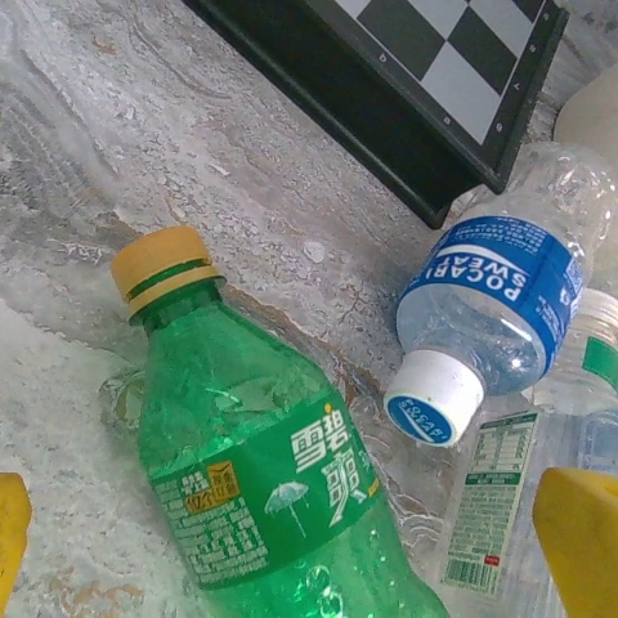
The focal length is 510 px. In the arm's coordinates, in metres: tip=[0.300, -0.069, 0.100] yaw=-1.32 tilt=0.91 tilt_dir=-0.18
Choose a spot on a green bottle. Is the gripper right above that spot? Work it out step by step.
Green bottle: pixel (267, 486)
Where the gripper would land: (211, 499)
Offset right in the image: about 0.011 m
Offset up in the image: about 0.003 m
Image right, in the arm's axes = (cos(yaw), sin(yaw)) = (cos(-1.32), sin(-1.32)) = (0.248, -0.969)
Image up, in the arm's axes = (-sin(yaw), cos(yaw)) = (0.969, 0.248)
Move = offset right * image right + offset up * image up = 0.011 * (0.248, -0.969) + 0.003 * (0.969, 0.248) = (0.006, -0.010) m
New position = tip + move = (0.300, -0.069) + (0.006, -0.010) = (0.306, -0.079) m
Distance to move = sqrt(0.006^2 + (-0.010)^2) = 0.012 m
Lined up (within 0.02 m)? 0.012 < 0.02, so yes
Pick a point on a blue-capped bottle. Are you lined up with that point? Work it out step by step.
Blue-capped bottle: pixel (487, 309)
Where the gripper would land: (211, 499)
Offset right in the image: about 0.099 m
Offset up in the image: about 0.064 m
Image right, in the arm's axes = (cos(yaw), sin(yaw)) = (cos(-1.32), sin(-1.32)) = (0.248, -0.969)
Image up, in the arm's axes = (-sin(yaw), cos(yaw)) = (0.969, 0.248)
Move = offset right * image right + offset up * image up = 0.099 * (0.248, -0.969) + 0.064 * (0.969, 0.248) = (0.087, -0.080) m
New position = tip + move = (0.300, -0.069) + (0.087, -0.080) = (0.387, -0.149) m
Distance to move = sqrt(0.087^2 + (-0.080)^2) = 0.118 m
Lined up (within 0.02 m)? 0.118 >= 0.02, so no
